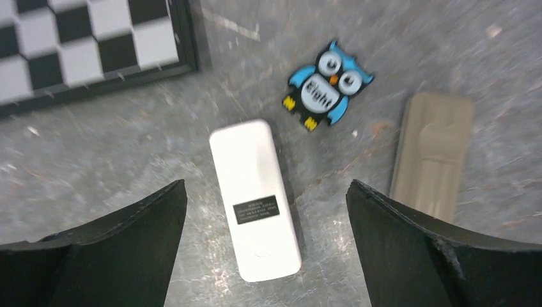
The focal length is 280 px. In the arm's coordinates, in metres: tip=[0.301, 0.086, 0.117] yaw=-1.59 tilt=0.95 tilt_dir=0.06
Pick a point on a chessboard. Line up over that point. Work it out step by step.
Chessboard: pixel (85, 48)
Where the gripper would land: (277, 180)
Error right in the image ≈ -0.173 m
Error up in the image ≈ 0.118 m
Image right, in the arm's axes = (cos(yaw), sin(yaw)) = (cos(-1.59), sin(-1.59)) = (-0.019, -1.000)
Image up, in the arm's axes = (-sin(yaw), cos(yaw)) = (1.000, -0.019)
Move = error right × image right + error up × image up = -0.173 × (-0.019, -1.000) + 0.118 × (1.000, -0.019) = (0.121, 0.171) m
New position = tip + move = (0.301, 0.086) + (0.121, 0.171) = (0.422, 0.257) m
Distance to move = √(0.121² + 0.171²) = 0.209 m
Lined up before moving (within 0.02 m)? 0.209 ≥ 0.02, so no
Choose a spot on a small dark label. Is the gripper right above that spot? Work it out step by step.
Small dark label: pixel (258, 209)
Where the gripper would land: (277, 180)
Error right in the image ≈ -0.017 m
Error up in the image ≈ -0.024 m
Image right, in the arm's axes = (cos(yaw), sin(yaw)) = (cos(-1.59), sin(-1.59)) = (-0.019, -1.000)
Image up, in the arm's axes = (-sin(yaw), cos(yaw)) = (1.000, -0.019)
Move = error right × image right + error up × image up = -0.017 × (-0.019, -1.000) + (-0.024) × (1.000, -0.019) = (-0.024, 0.017) m
New position = tip + move = (0.301, 0.086) + (-0.024, 0.017) = (0.277, 0.103) m
Distance to move = √((-0.024)² + 0.017²) = 0.029 m
Lined up (within 0.02 m)? 0.029 ≥ 0.02, so no
